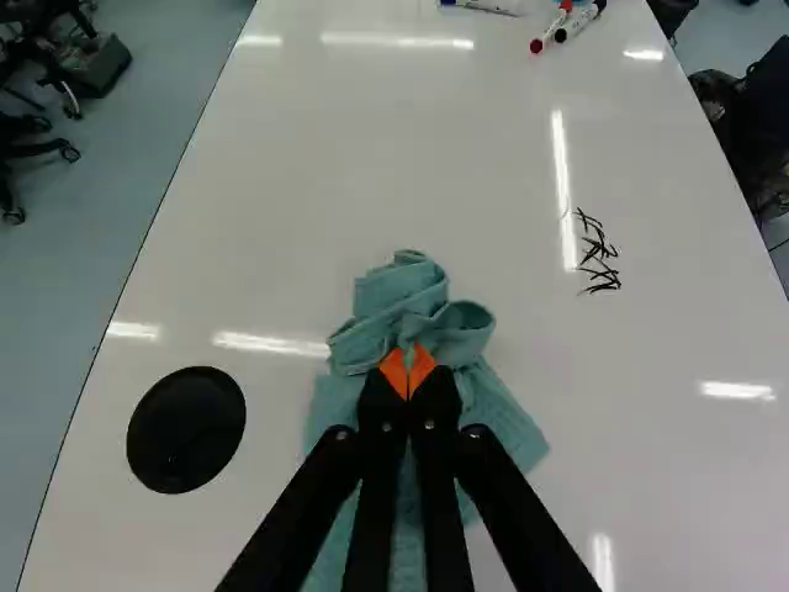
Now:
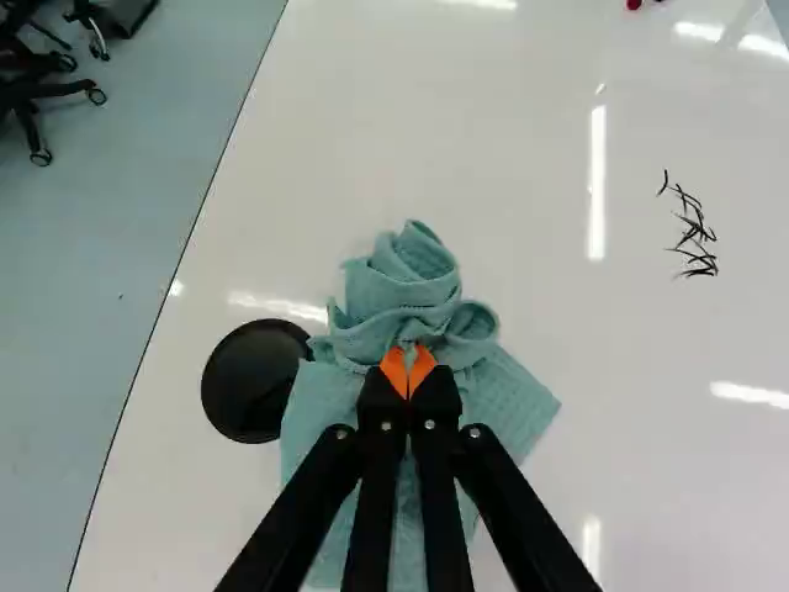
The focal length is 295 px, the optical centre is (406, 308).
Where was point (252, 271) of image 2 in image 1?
[180, 322]
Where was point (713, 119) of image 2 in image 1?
[611, 144]
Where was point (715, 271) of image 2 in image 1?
[618, 285]
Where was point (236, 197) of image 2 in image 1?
[167, 252]
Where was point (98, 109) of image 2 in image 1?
[72, 166]
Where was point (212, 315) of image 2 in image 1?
[140, 367]
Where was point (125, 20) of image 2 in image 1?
[96, 81]
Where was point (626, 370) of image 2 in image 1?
[538, 387]
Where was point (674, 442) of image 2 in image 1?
[589, 454]
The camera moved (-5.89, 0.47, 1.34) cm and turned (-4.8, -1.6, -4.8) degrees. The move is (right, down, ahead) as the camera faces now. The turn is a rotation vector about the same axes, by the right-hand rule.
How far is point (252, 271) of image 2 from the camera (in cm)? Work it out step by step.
In image 1: (180, 322)
Lens distortion: small
Without the rotation = (180, 322) rotated by (4.8, 1.6, 4.8) degrees = (193, 279)
Disparity in x = 193 - 252 = -59 px
Pixels from centre = 193 - 406 = -213 px
Depth = (focal length * move right - pixels from centre * move ahead) / disparity = (295 * (-5.89) - (-213) * 1.34) / (-59) = (-1737.55 - (-285.42)) / (-59) = -1452.13 / (-59) = 24.6 cm
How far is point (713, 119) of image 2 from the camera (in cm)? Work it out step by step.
In image 1: (611, 144)
Lens distortion: too large to triangulate
Depth by eye ~ 28.2 cm
